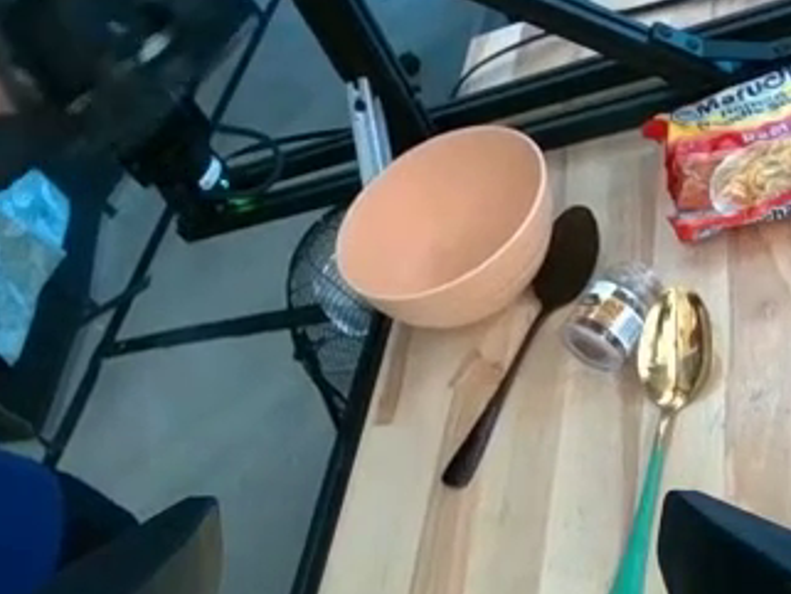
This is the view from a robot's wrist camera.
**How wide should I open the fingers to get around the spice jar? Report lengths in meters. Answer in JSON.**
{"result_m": 0.037}

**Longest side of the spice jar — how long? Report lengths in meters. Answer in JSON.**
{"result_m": 0.064}

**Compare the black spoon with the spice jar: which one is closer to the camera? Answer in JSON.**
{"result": "spice jar"}

